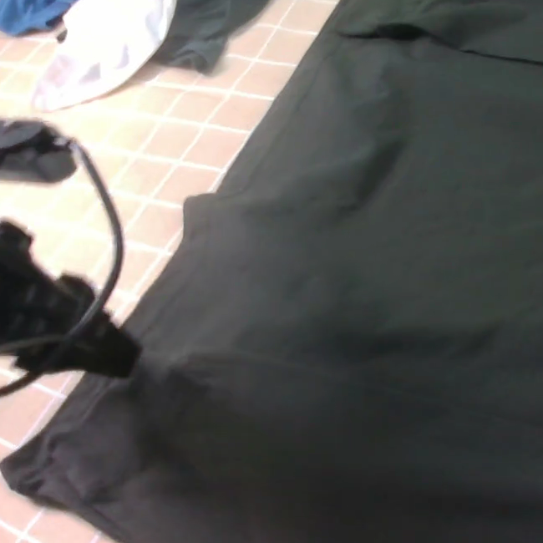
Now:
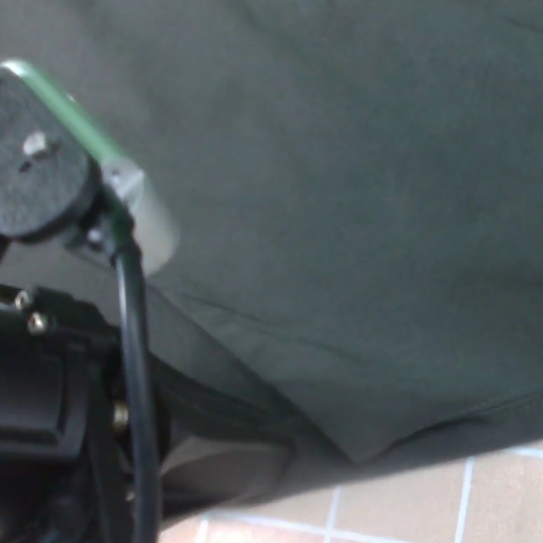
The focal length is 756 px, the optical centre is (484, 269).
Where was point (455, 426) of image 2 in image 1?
out of view
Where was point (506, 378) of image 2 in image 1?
out of view
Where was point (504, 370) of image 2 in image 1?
out of view
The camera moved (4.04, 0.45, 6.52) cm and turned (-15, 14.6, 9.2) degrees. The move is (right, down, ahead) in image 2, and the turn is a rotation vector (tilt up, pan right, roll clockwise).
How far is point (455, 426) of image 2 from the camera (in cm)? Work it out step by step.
Match in image 1: out of view, so can't triangulate
Depth: about 28.5 cm
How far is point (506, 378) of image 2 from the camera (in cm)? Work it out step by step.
Match in image 1: out of view, so can't triangulate
Depth: about 28.7 cm
